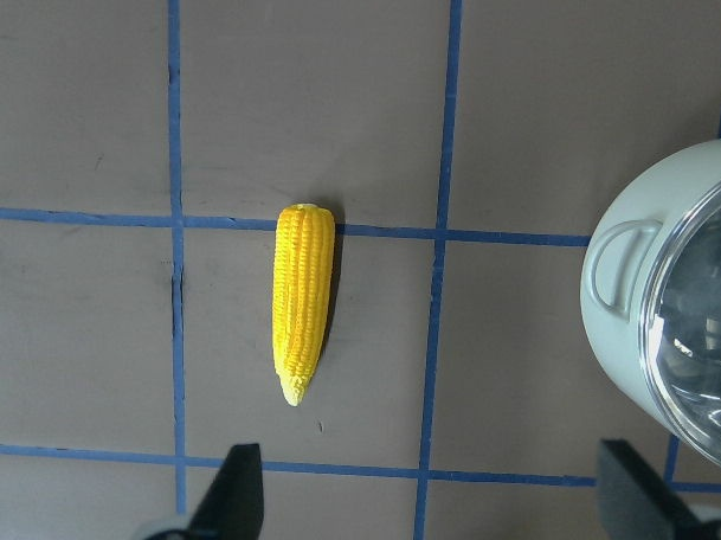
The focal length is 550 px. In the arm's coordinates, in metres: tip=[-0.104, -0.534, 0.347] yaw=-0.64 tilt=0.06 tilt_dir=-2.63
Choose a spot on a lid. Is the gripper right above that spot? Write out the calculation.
Lid: at (699, 321)
Going straight down, the gripper lands at: (404, 259)
Gap right in the picture ~ 0.247 m
Gap up in the picture ~ -0.048 m
Picture right, in the arm's axes = (cos(yaw), sin(yaw)) = (cos(-0.64), sin(-0.64)) = (0.802, -0.597)
Picture up, in the arm's axes = (-sin(yaw), cos(yaw)) = (0.597, 0.802)
Move = gap right * picture right + gap up * picture up = 0.247 * (0.802, -0.597) + (-0.048) * (0.597, 0.802) = (0.169, -0.186) m
New position = tip + move = (-0.104, -0.534) + (0.169, -0.186) = (0.065, -0.720) m
Length of the move = sqrt(0.169**2 + (-0.186)**2) = 0.251 m
Lined up (within 0.02 m)? 0.251 >= 0.02, so no
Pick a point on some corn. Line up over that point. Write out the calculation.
Corn: at (303, 255)
Going straight down, the gripper lands at: (404, 259)
Gap right in the picture ~ -0.085 m
Gap up in the picture ~ 0.012 m
Picture right, in the arm's axes = (cos(yaw), sin(yaw)) = (cos(-0.64), sin(-0.64)) = (0.802, -0.597)
Picture up, in the arm's axes = (-sin(yaw), cos(yaw)) = (0.597, 0.802)
Move = gap right * picture right + gap up * picture up = -0.085 * (0.802, -0.597) + 0.012 * (0.597, 0.802) = (-0.061, 0.060) m
New position = tip + move = (-0.104, -0.534) + (-0.061, 0.060) = (-0.165, -0.474) m
Length of the move = sqrt((-0.061)**2 + 0.060**2) = 0.086 m
Lined up before the move (within 0.02 m)? 0.086 >= 0.02, so no
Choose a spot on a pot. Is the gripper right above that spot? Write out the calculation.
Pot: at (695, 261)
Going straight down, the gripper lands at: (404, 259)
Gap right in the picture ~ 0.242 m
Gap up in the picture ~ 0.003 m
Picture right, in the arm's axes = (cos(yaw), sin(yaw)) = (cos(-0.64), sin(-0.64)) = (0.802, -0.597)
Picture up, in the arm's axes = (-sin(yaw), cos(yaw)) = (0.597, 0.802)
Move = gap right * picture right + gap up * picture up = 0.242 * (0.802, -0.597) + 0.003 * (0.597, 0.802) = (0.196, -0.142) m
New position = tip + move = (-0.104, -0.534) + (0.196, -0.142) = (0.092, -0.676) m
Length of the move = sqrt(0.196**2 + (-0.142)**2) = 0.242 m
Lined up (within 0.02 m)? 0.242 >= 0.02, so no
